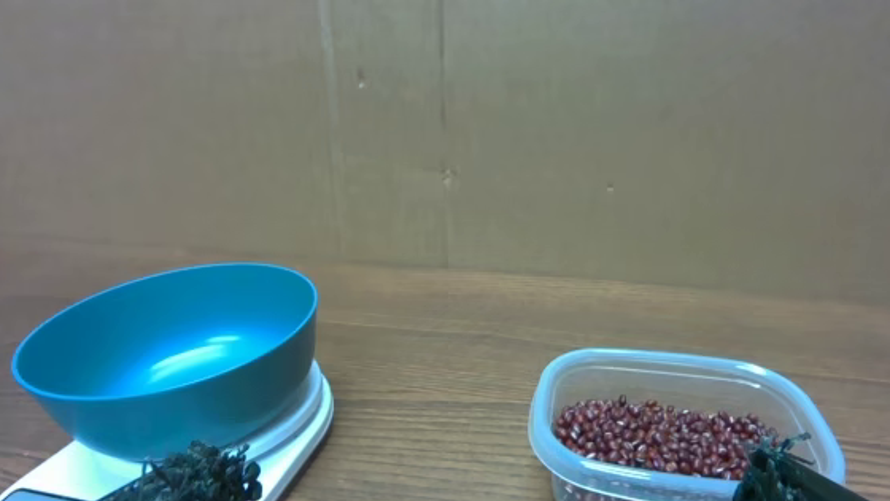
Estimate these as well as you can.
If the robot turned its wrist camera as little as possible so that the white scale near (x=80, y=474) just slipped out of view, would it turn right or left? right
If this photo were rotated 90 degrees clockwise, would the teal bowl near (x=166, y=365) end up nearer the bottom or top? top
